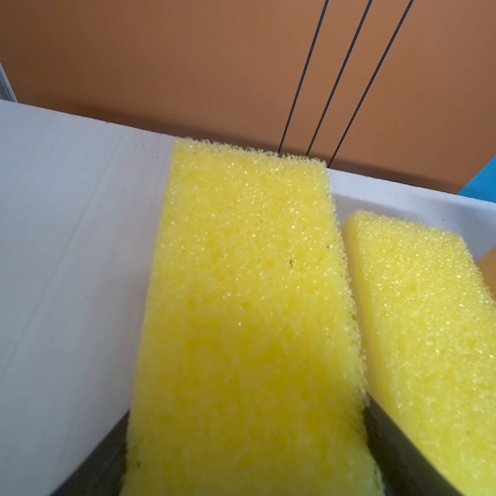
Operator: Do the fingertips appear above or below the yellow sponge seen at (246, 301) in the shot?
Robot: Below
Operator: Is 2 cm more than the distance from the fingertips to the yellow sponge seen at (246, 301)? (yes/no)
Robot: No
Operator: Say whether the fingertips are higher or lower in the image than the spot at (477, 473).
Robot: Higher
